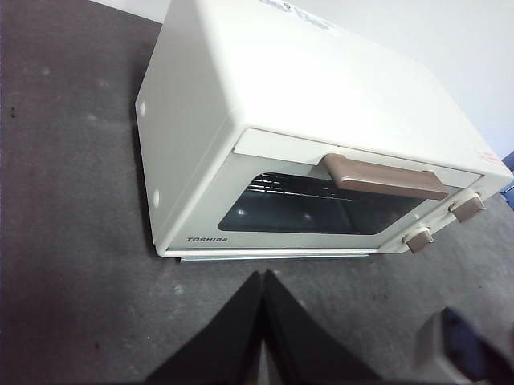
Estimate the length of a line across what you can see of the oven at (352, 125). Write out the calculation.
Actual size ≈ 39.0 cm
Edges: (138, 131), (470, 123)
Size in pixels = √((470 − 138)² + (131 − 123)²) = 332 px
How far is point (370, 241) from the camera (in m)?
0.474
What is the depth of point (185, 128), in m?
0.296
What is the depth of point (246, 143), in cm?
24.1
